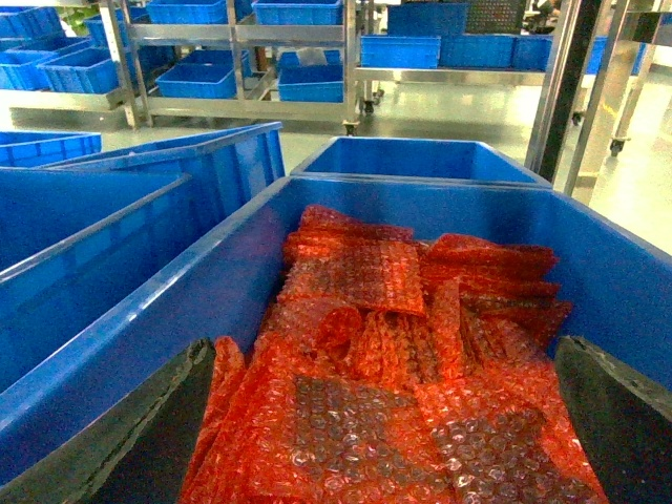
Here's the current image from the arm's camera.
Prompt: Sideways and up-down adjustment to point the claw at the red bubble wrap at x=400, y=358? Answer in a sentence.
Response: Move 3.6 cm to the right and 17.1 cm down to align with the red bubble wrap at x=400, y=358.

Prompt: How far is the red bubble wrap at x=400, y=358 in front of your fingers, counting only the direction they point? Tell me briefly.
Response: 18.1 cm in the pointing direction.

